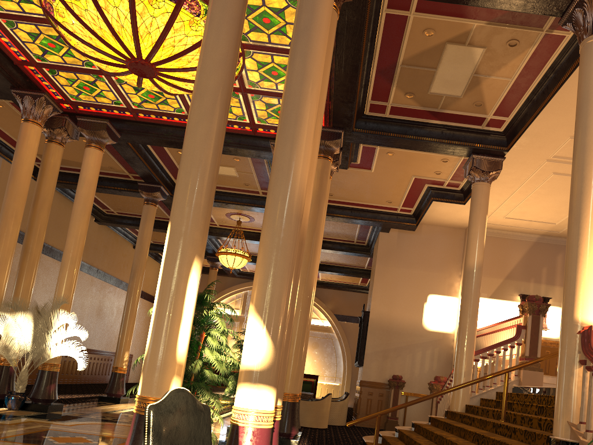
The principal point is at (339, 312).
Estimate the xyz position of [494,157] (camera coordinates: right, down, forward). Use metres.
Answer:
(3.03, -3.00, 9.77)

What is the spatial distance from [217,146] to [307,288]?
15.7 feet

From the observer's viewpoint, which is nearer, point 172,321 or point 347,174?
point 172,321

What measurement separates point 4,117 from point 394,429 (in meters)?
12.4

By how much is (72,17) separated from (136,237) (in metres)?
14.9

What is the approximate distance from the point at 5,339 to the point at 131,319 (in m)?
4.32

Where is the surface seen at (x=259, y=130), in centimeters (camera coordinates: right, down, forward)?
(-165, -379, 1052)

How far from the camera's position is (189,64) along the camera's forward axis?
25.2ft

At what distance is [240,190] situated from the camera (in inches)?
560

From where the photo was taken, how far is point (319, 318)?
2630 centimetres

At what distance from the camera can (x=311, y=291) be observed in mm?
9247

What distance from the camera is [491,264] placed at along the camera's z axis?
15.2 meters

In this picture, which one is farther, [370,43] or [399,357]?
[399,357]

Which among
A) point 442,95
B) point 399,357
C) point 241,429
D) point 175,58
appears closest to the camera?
point 241,429

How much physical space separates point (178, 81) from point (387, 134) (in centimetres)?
381

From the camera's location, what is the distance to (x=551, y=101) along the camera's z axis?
855cm

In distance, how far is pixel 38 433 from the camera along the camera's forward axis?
720 cm

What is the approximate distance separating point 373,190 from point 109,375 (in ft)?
48.0

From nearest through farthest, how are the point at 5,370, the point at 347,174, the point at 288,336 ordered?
the point at 288,336, the point at 5,370, the point at 347,174

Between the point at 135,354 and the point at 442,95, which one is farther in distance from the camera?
the point at 135,354

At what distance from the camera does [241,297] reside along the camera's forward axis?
26.3 m

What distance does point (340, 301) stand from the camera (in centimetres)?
2655

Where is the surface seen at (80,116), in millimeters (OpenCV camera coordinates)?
(-5514, -4176, 10730)
